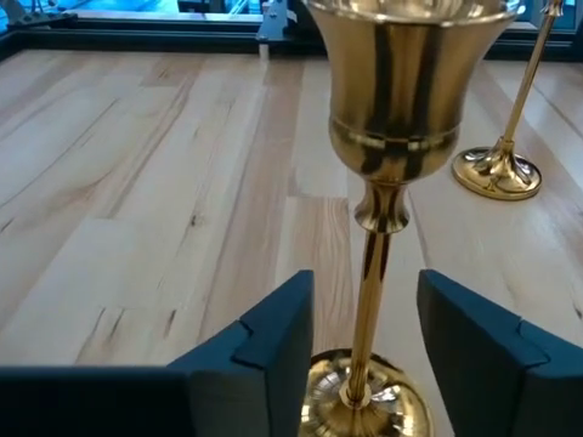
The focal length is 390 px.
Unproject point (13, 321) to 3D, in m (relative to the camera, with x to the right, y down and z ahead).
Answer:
(-0.146, 0.054, 0.222)

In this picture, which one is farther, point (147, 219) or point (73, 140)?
point (73, 140)

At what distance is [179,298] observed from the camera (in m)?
0.227

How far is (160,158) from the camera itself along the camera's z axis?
0.343 m

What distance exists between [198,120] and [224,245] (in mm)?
183

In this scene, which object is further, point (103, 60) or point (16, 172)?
point (103, 60)

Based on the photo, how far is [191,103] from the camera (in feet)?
1.394

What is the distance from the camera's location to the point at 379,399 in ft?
0.507

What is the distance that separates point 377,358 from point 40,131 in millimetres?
371

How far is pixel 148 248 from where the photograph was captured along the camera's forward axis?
10.21 inches

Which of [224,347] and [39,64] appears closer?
[224,347]

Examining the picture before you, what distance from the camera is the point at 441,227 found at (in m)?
0.260

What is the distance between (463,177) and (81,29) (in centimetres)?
55.5

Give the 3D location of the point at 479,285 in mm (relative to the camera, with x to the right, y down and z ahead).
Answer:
(110, 39, 219)

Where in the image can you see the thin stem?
[367,255]

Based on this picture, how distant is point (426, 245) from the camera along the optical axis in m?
0.247

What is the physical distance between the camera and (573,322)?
0.196 m

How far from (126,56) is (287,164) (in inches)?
13.58
